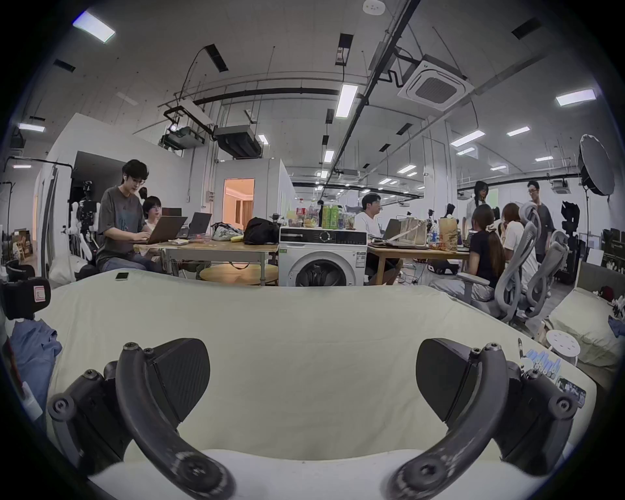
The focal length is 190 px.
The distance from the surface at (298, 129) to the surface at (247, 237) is 722 centimeters.
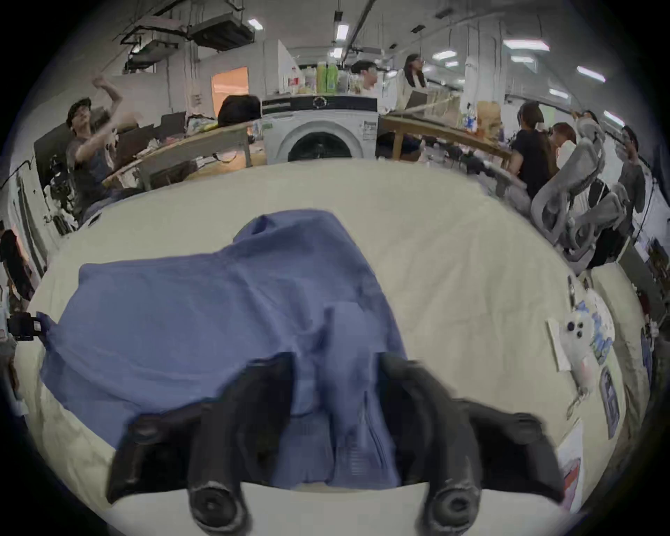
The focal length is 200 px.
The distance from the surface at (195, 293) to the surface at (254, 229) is 11 centimeters.
